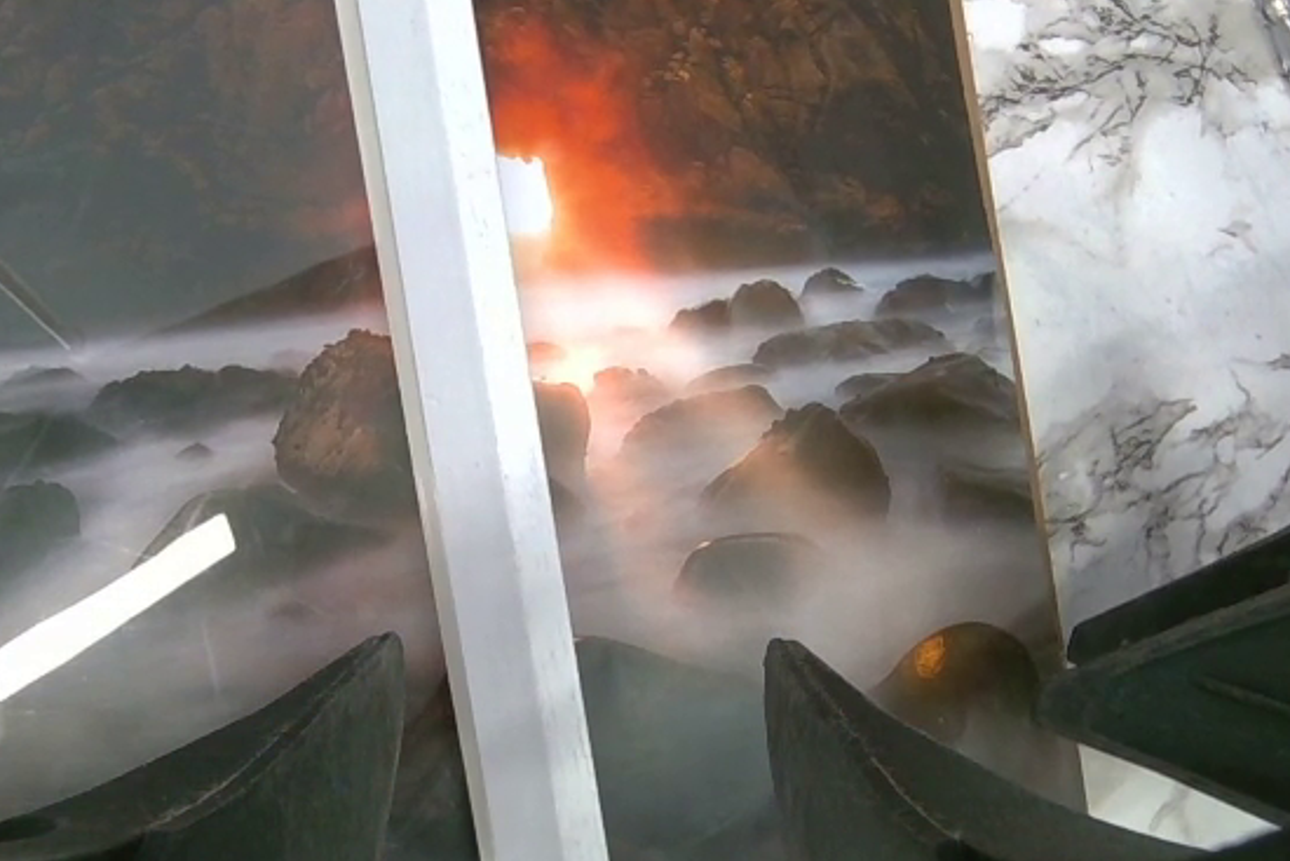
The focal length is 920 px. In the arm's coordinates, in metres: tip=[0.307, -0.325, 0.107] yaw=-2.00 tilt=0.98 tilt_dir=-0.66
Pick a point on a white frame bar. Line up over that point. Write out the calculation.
White frame bar: pixel (406, 17)
Spot straight below the gripper: (486, 642)
Gap right in the picture ≈ -0.024 m
Gap up in the picture ≈ 0.155 m
Picture right, in the arm's axes = (cos(yaw), sin(yaw)) = (cos(-2.00), sin(-2.00)) = (-0.416, -0.909)
Picture up, in the arm's axes = (-sin(yaw), cos(yaw)) = (0.909, -0.416)
Move = gap right * picture right + gap up * picture up = -0.024 * (-0.416, -0.909) + 0.155 * (0.909, -0.416) = (0.151, -0.043) m
Goal = tip + move = (0.307, -0.325) + (0.151, -0.043) = (0.458, -0.368) m
Distance to move = sqrt(0.151^2 + (-0.043)^2) = 0.157 m
Lined up to begin with (within 0.02 m)? 0.157 >= 0.02, so no
